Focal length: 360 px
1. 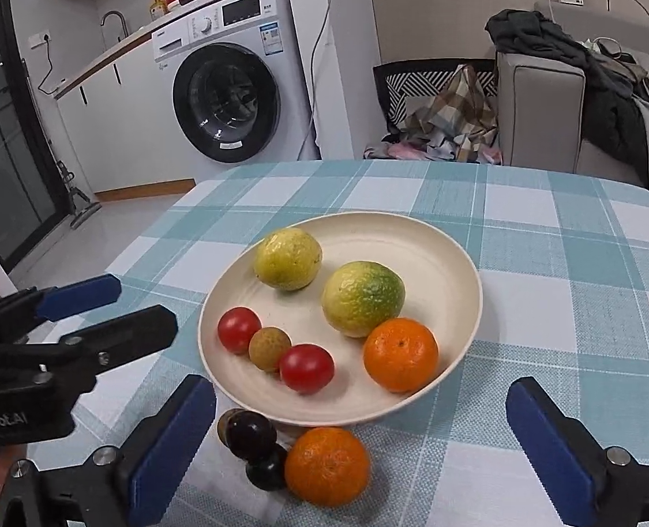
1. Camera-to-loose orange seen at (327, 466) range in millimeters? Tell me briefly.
Approximately 139 mm.
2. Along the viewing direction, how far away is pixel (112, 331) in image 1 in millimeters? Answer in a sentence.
I'd estimate 119 mm.
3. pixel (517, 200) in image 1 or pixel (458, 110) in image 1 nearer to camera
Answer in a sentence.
Pixel (517, 200) in image 1 is nearer the lens.
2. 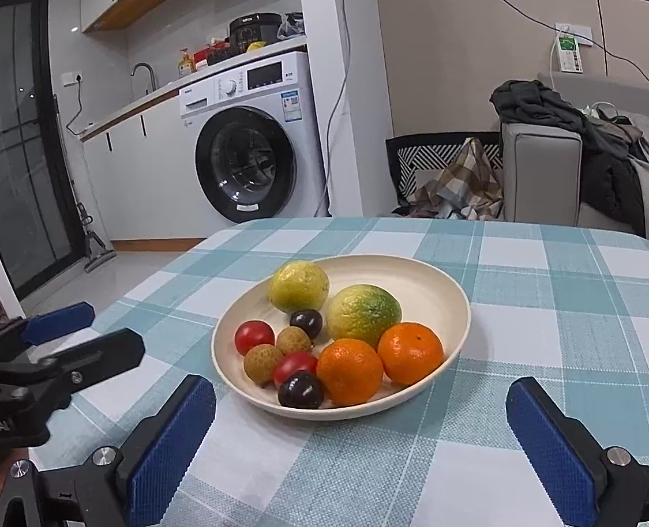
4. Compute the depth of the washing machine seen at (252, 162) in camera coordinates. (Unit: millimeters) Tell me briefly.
Depth: 1563 mm.
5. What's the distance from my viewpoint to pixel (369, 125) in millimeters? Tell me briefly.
About 1292 mm.
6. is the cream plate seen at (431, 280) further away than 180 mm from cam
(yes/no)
Yes.
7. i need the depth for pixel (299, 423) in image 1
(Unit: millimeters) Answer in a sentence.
The camera is 166 mm from pixel (299, 423) in image 1.
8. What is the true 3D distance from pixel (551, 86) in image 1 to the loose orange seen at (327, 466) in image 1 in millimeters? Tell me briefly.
Estimated: 858 mm.
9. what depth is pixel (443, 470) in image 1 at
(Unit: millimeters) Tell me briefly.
About 153 mm from the camera.
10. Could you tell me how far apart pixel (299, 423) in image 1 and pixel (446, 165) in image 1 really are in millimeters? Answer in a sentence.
It's about 362 mm.
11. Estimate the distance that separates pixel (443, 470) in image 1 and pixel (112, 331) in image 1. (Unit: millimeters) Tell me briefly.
approx 168 mm
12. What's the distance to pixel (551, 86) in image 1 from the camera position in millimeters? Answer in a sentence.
I'd say 614 mm.
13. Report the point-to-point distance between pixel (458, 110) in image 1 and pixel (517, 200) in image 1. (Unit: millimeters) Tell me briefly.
1135 mm or so.
